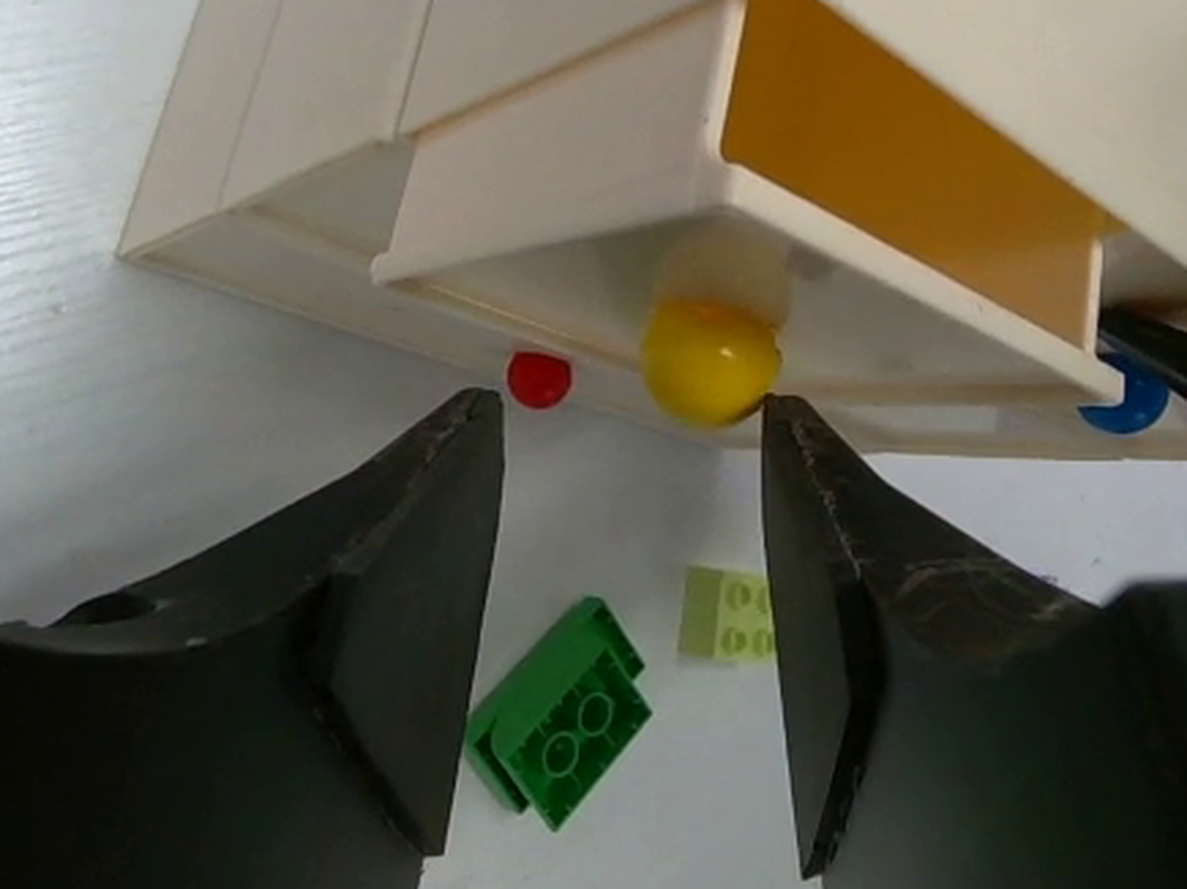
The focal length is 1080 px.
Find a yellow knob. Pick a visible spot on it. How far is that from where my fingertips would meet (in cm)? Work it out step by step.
Where the fingertips would meet: pixel (628, 417), depth: about 14.9 cm
Yellow knob: pixel (716, 361), depth: about 14.1 cm
Ahead = object depth - fingertip depth = 14.1 - 14.9 = -0.8 cm
Right of the fingertips: about 1.2 cm
Down from the fingertips: about -0.8 cm
Total distance = sqrt(ahead^2 + right^2 + down^2) = sqrt((-0.8)^2 + 1.2^2 + (-0.8)^2) = 1.6 cm
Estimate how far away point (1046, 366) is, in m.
0.136
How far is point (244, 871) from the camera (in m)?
0.069
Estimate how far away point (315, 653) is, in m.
0.076
